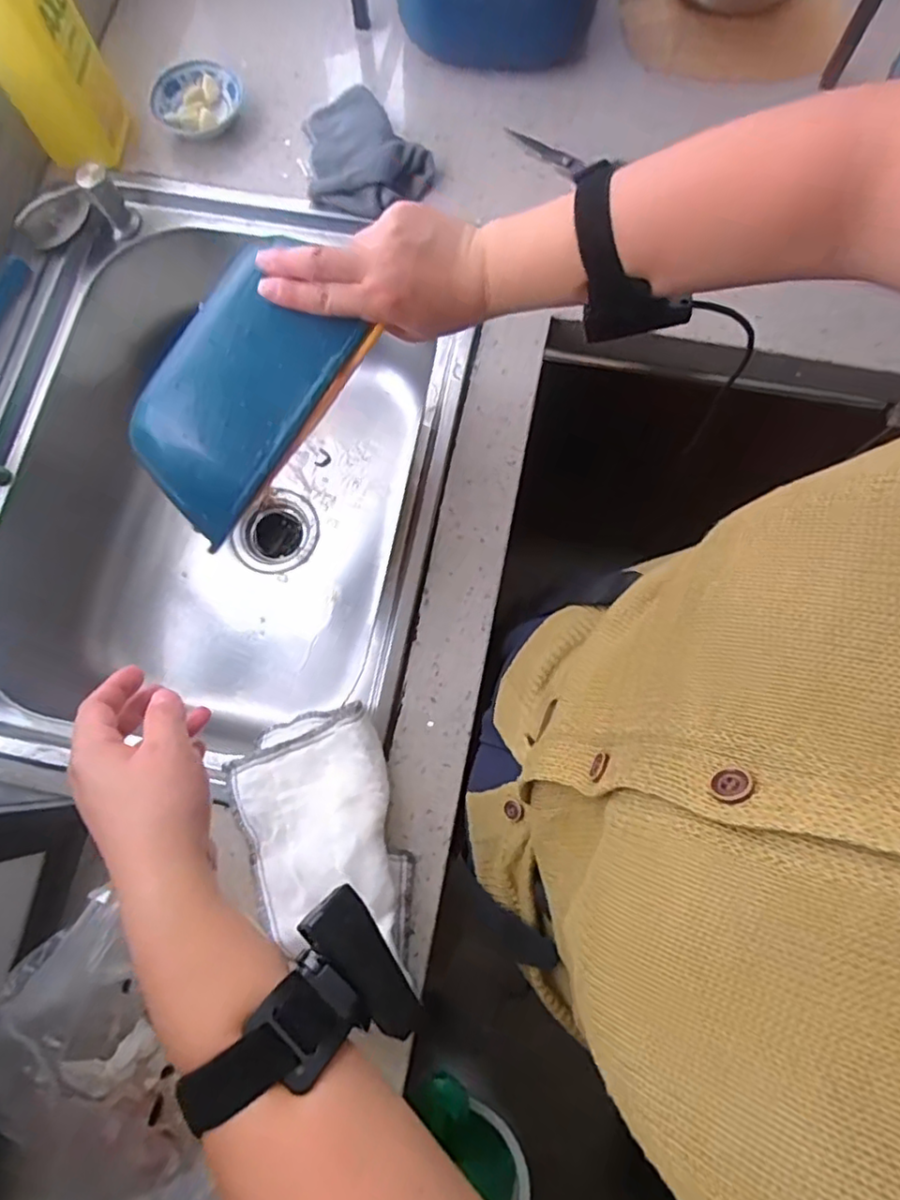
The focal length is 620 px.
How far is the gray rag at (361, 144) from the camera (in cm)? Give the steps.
Endpoints: (365, 86), (365, 220)
Actual span ≈ 13.7 cm
Apparent span = 220 - 86 = 134 px
Distance from the camera = focal length × actual span / apparent span = 620 × 13.7 / 134 = 63.4 cm
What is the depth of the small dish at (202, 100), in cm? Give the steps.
Endpoints: (150, 100), (242, 100)
Actual span ≈ 9.8 cm
Apparent span = 242 - 150 = 92 px
Distance from the camera = focal length × actual span / apparent span = 620 × 9.8 / 92 = 66.0 cm
